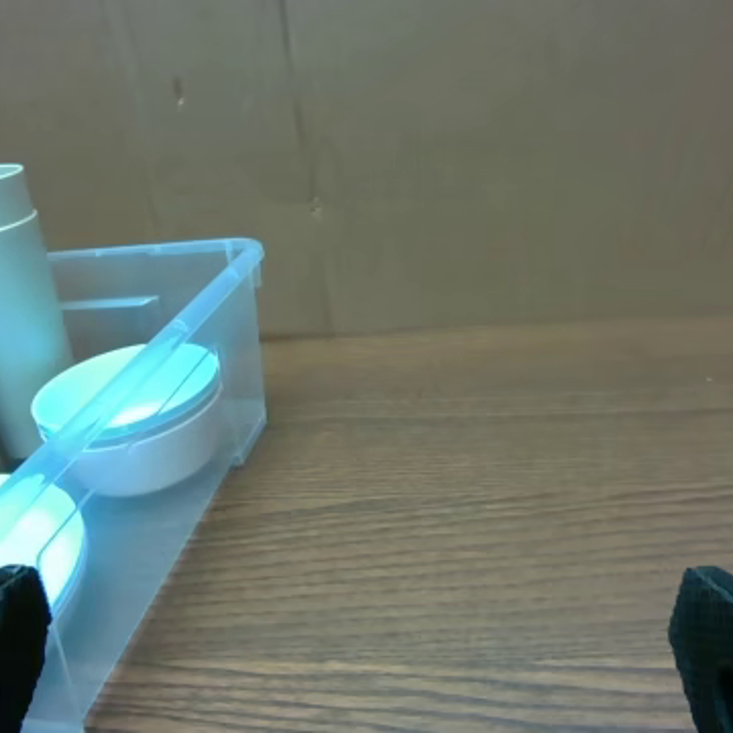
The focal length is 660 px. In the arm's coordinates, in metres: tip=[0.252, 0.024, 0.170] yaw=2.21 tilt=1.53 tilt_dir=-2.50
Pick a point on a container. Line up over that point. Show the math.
Container: at (163, 296)
Spot straight below the gripper: below the image
Gap right in the image ~ -0.156 m
Gap up in the image ~ 0.402 m
Image right, in the arm's axes = (cos(yaw), sin(yaw)) = (cos(2.21), sin(2.21)) = (-0.597, 0.803)
Image up, in the arm's axes = (-sin(yaw), cos(yaw)) = (-0.803, -0.597)
Move = gap right * image right + gap up * image up = -0.156 * (-0.597, 0.803) + 0.402 * (-0.803, -0.597) = (-0.230, -0.365) m
New position = tip + move = (0.252, 0.024) + (-0.230, -0.365) = (0.022, -0.341) m
Distance to move = sqrt((-0.230)**2 + (-0.365)**2) = 0.431 m
Lined up before the move (within 0.02 m)? 0.431 >= 0.02, so no
